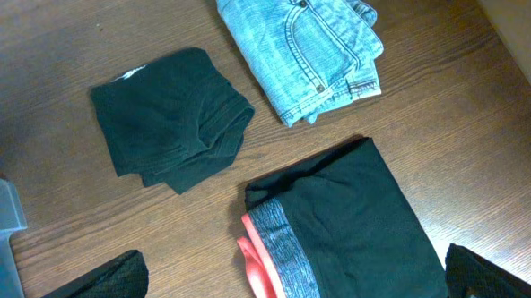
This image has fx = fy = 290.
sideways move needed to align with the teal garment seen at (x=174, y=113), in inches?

I'd say 5.1 inches left.

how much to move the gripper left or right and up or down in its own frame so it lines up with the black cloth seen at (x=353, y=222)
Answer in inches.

To line the gripper up with the black cloth seen at (x=353, y=222) in its own frame, it should move 3.1 inches right and 5.2 inches down.

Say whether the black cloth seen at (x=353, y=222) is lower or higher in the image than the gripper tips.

The black cloth seen at (x=353, y=222) is higher in the image.

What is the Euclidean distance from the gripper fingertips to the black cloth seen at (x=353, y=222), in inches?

Around 10.1 inches to the black cloth seen at (x=353, y=222).

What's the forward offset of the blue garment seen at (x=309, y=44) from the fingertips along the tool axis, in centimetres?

Around 30.5 centimetres forward.

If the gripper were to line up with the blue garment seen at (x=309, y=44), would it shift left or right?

right

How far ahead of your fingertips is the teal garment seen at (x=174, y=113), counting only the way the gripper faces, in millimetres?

I'd say 255 millimetres.

